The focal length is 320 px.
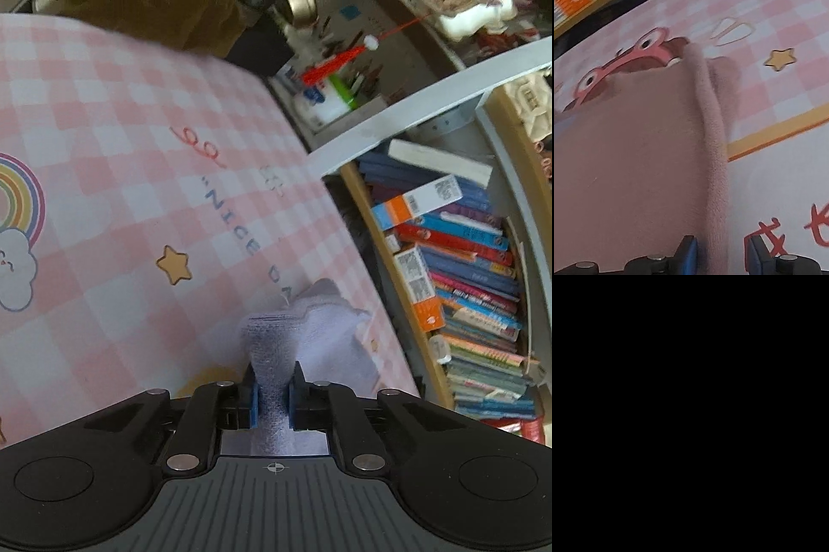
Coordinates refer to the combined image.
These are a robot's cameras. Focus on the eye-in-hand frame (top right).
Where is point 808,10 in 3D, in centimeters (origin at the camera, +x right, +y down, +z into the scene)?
(10.2, -11.5, 26.2)

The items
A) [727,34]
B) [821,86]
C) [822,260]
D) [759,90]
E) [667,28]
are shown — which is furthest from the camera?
[667,28]

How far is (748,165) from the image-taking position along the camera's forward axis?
20.5 centimetres

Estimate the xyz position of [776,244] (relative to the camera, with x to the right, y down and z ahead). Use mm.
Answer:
(46, 58, 166)

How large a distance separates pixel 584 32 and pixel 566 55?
0.167 metres

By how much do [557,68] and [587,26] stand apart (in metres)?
0.208

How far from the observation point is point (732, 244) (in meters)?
0.179

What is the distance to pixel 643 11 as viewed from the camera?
0.436 meters

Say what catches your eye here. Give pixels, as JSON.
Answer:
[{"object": "pink garment", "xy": [627, 172]}]

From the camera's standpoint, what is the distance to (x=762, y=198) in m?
0.187

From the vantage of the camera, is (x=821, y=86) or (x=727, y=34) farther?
(x=727, y=34)

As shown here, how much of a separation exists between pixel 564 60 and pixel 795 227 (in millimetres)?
453

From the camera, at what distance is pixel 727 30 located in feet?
0.989

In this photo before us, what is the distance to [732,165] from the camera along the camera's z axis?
211mm

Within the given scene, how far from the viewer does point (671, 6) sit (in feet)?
1.313

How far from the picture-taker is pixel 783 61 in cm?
24.1

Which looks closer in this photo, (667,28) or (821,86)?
(821,86)
